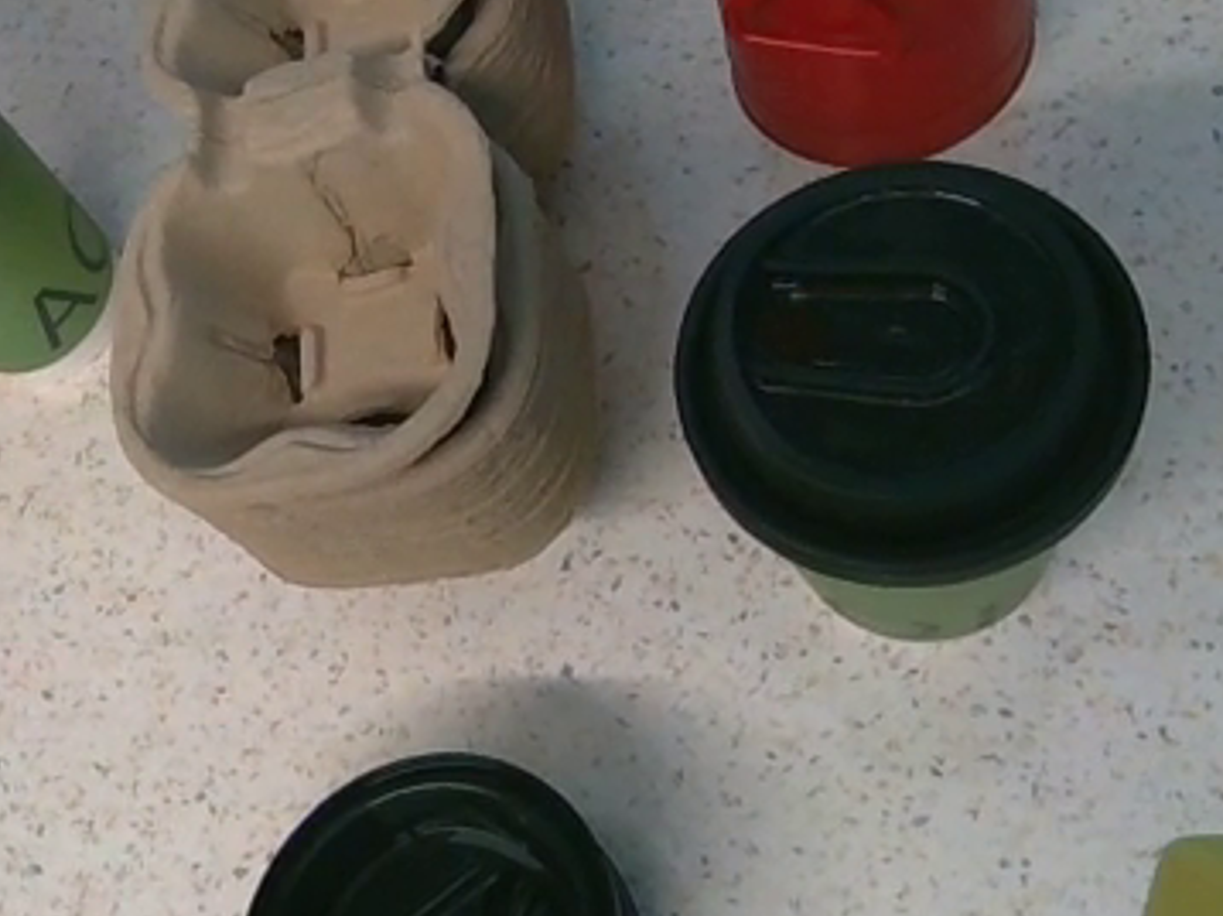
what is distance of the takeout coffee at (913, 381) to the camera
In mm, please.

247 mm

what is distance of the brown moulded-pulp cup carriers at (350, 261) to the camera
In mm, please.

363 mm

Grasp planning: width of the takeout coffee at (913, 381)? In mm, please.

84 mm

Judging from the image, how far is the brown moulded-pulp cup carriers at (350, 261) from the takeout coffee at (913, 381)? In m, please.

0.165 m

